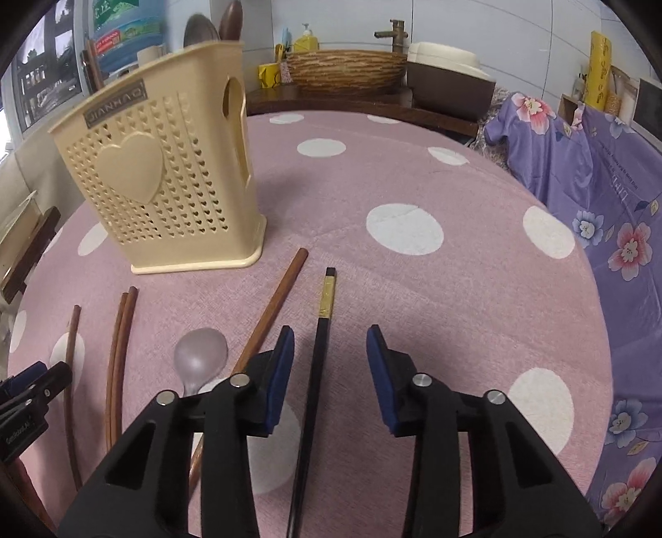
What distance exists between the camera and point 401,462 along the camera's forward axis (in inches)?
3.90

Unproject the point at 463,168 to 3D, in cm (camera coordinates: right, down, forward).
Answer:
(18.4, -13.7, 29.8)

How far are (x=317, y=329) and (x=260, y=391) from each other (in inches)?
3.08

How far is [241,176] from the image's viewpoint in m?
0.15

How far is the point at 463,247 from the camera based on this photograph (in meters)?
0.20

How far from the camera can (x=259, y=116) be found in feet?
1.58

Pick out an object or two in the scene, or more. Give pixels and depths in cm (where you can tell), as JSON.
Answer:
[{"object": "brown chopstick", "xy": [272, 306], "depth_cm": 16.2}, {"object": "black chopstick", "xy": [319, 363], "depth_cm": 13.8}, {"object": "cream perforated utensil holder", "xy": [165, 178], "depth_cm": 12.5}, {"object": "purple floral cloth", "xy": [599, 186]}, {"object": "spoon", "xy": [200, 357], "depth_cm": 13.8}, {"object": "woven basket", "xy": [344, 71], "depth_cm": 52.6}]

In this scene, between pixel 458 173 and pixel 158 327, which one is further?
pixel 458 173

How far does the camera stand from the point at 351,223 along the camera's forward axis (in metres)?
0.22

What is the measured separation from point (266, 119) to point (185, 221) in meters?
0.41

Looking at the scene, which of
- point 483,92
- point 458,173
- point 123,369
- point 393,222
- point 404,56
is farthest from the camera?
point 404,56

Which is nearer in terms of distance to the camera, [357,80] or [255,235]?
[255,235]

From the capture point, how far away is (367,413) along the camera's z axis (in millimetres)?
119

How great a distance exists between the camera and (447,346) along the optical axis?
5.59 inches

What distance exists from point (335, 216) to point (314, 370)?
138mm

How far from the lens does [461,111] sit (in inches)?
18.76

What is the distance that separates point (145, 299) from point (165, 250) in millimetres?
45

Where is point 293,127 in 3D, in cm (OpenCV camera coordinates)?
(-6.5, -25.3, 40.6)
